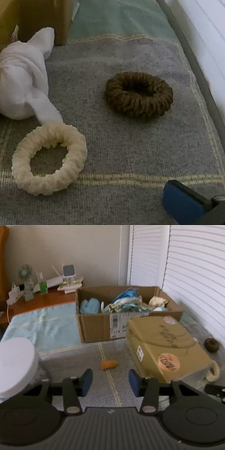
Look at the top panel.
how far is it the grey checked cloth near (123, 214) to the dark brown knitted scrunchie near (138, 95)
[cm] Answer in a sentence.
I get 7.9 centimeters.
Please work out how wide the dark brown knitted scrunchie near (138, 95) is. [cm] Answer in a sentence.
I'd estimate 4.9 centimeters.
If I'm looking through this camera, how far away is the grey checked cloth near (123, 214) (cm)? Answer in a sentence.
The camera is 14.2 centimeters from the grey checked cloth near (123, 214).
